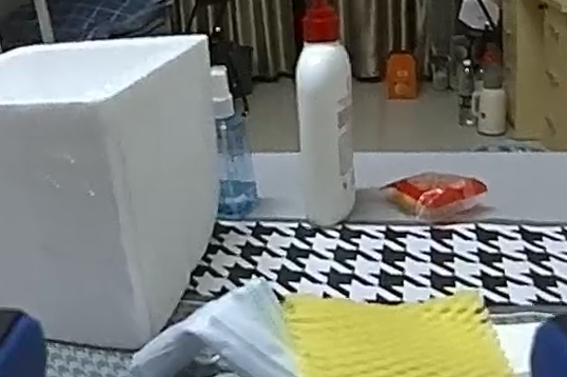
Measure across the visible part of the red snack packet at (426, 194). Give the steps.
Physical size ~ 8.4 cm
Edge pixels: (387, 194), (485, 194)
Size in the image = 485 - 387 = 98 px
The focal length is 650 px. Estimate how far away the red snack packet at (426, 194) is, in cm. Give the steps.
Depth = focal length * physical size / size in the image = 650 * 8.4 / 98 = 55.7 cm
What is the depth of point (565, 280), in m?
0.41
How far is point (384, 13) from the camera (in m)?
3.88
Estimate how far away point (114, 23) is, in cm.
338.4
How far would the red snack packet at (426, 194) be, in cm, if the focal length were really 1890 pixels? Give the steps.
Depth = focal length * physical size / size in the image = 1890 * 8.4 / 98 = 162.0 cm
